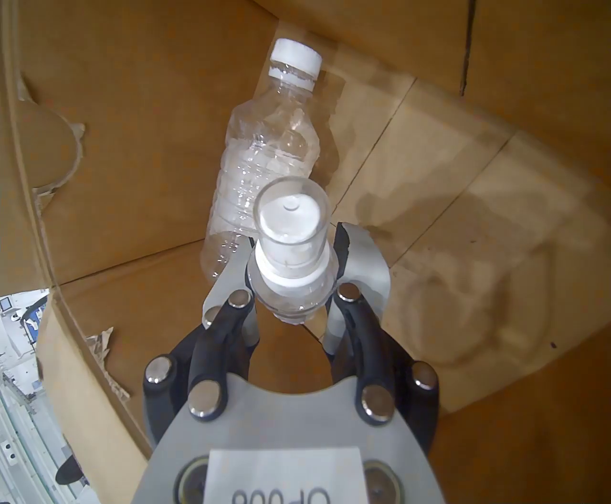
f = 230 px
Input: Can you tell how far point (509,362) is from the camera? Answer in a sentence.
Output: Point (509,362) appears at a camera distance of 13.8 centimeters.
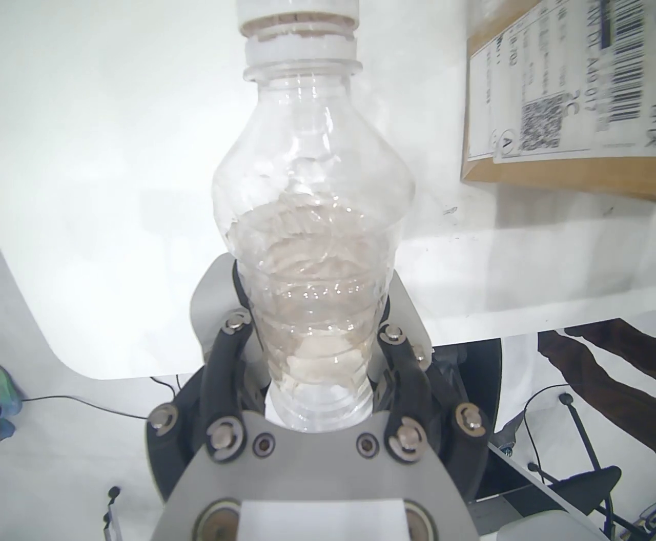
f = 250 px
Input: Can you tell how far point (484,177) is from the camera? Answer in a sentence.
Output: Point (484,177) appears at a camera distance of 17.8 centimeters.
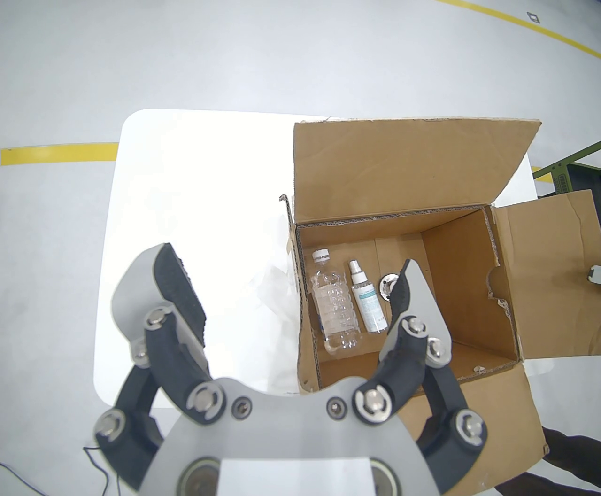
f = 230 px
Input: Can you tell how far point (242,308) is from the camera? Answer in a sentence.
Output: Point (242,308) appears at a camera distance of 42.5 centimeters.
